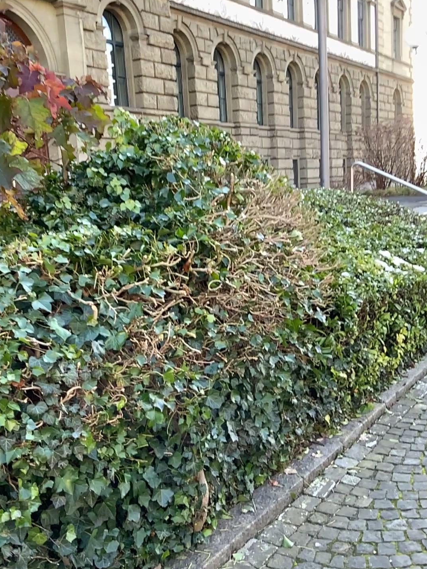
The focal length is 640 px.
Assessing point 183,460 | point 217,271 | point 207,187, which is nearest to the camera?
point 183,460

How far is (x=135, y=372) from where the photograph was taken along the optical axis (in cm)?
245

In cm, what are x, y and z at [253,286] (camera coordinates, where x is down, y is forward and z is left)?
(1, 322, -20)

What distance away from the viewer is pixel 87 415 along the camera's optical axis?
2.26 metres

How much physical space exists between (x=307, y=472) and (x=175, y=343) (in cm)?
132

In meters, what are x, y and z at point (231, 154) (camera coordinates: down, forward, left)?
(-0.84, 4.15, -0.12)

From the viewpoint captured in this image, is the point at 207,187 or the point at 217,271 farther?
the point at 207,187

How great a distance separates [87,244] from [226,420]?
1118 mm

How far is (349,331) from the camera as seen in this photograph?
14.1 feet

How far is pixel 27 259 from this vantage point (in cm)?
232

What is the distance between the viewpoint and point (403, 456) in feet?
11.8

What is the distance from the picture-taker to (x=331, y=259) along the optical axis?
435 cm

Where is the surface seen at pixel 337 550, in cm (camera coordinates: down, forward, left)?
(117, 275, -54)

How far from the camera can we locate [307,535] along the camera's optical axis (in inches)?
113

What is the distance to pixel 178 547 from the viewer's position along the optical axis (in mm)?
2703

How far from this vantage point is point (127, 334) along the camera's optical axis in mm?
2438

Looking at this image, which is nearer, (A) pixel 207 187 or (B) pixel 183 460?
(B) pixel 183 460

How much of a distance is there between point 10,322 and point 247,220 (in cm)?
170

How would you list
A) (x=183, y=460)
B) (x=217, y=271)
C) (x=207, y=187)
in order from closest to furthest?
(x=183, y=460) → (x=217, y=271) → (x=207, y=187)

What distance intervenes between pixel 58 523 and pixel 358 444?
2132 millimetres

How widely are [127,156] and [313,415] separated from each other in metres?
1.85

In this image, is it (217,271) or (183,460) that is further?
(217,271)

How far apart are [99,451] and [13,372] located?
53 centimetres
